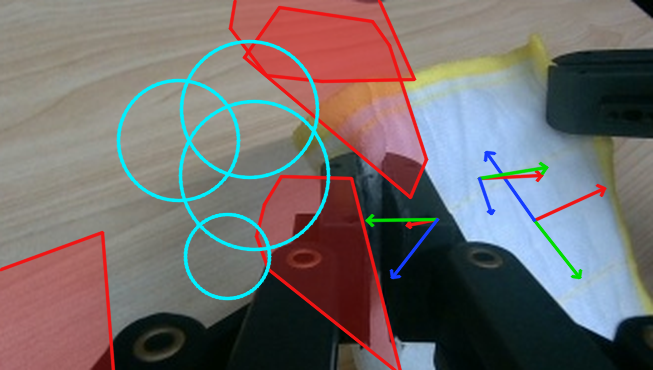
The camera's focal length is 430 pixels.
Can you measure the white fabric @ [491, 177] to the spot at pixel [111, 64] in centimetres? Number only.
16.7
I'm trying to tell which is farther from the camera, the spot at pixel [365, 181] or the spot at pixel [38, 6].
spot at pixel [38, 6]
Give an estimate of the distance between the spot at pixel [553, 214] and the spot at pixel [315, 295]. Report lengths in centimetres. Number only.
12.7
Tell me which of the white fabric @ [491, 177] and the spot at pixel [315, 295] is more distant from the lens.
white fabric @ [491, 177]
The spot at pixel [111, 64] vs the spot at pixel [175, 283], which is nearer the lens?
spot at pixel [175, 283]
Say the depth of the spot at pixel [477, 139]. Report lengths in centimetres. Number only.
14.4
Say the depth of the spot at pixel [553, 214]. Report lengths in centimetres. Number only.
15.8
